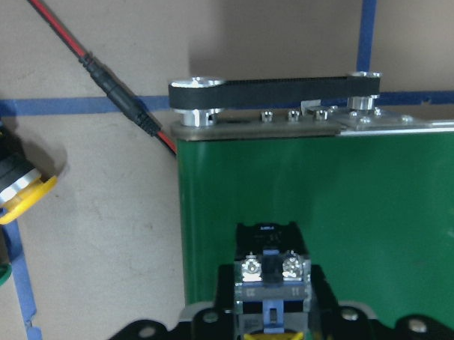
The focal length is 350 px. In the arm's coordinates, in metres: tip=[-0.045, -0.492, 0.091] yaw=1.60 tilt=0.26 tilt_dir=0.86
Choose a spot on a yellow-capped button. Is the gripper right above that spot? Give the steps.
Yellow-capped button: at (269, 268)
Where the gripper would land: (268, 286)
Offset right in the picture ≈ -0.005 m
Offset up in the picture ≈ 0.023 m
Picture right, in the arm's axes = (cos(yaw), sin(yaw)) = (cos(1.60), sin(1.60)) = (-0.029, 1.000)
Picture up, in the arm's axes = (-sin(yaw), cos(yaw)) = (-1.000, -0.029)
Move = offset right × picture right + offset up × picture up = -0.005 × (-0.029, 1.000) + 0.023 × (-1.000, -0.029) = (-0.023, -0.006) m
New position = tip + move = (-0.045, -0.492) + (-0.023, -0.006) = (-0.068, -0.498) m
Distance to move = √((-0.023)² + (-0.006)²) = 0.024 m
Lined up (within 0.02 m)? 0.024 ≥ 0.02, so no
